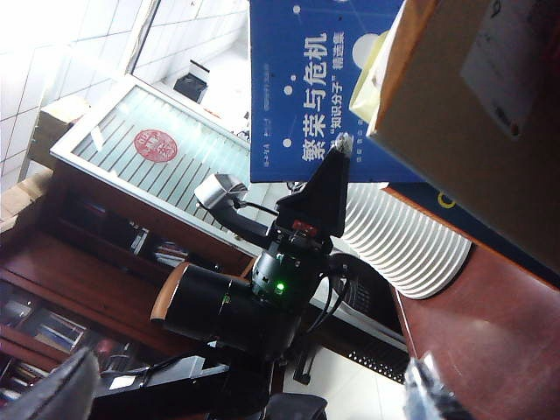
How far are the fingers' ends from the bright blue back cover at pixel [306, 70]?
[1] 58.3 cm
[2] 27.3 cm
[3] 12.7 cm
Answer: [2]
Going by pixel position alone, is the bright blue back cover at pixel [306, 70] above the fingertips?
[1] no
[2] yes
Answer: [2]
